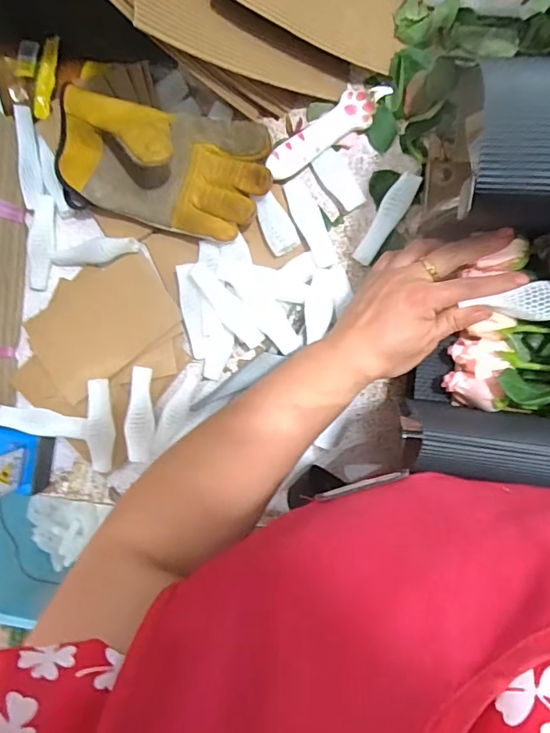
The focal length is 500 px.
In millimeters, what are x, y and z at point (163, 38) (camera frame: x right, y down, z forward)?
(-80, -233, 356)

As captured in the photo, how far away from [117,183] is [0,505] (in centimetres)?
104.0

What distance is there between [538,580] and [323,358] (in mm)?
224

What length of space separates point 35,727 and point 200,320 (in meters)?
0.351

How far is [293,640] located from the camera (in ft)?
0.545

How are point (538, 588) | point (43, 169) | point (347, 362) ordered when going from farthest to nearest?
point (43, 169) → point (347, 362) → point (538, 588)

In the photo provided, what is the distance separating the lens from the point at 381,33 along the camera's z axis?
43.1 centimetres

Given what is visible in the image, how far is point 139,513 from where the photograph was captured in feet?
0.983

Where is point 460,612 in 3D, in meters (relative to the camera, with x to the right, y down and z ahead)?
(0.058, 0.077, 0.157)

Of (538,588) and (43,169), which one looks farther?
(43,169)

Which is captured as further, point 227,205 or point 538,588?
point 227,205

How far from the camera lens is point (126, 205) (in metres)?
0.466

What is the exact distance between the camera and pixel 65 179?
0.459m

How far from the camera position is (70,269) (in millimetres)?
518

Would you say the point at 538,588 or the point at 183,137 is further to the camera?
the point at 183,137

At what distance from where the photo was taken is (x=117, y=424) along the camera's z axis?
49.8cm

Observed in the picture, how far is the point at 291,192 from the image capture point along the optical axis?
0.467m

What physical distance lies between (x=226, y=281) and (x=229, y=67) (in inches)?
6.78

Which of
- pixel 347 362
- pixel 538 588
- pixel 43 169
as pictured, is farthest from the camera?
pixel 43 169

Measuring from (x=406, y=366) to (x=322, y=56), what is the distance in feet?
0.903

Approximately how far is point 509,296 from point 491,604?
0.861 feet

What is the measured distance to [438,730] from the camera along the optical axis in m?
0.137

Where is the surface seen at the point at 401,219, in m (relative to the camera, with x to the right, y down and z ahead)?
(0.114, -0.133, 0.453)
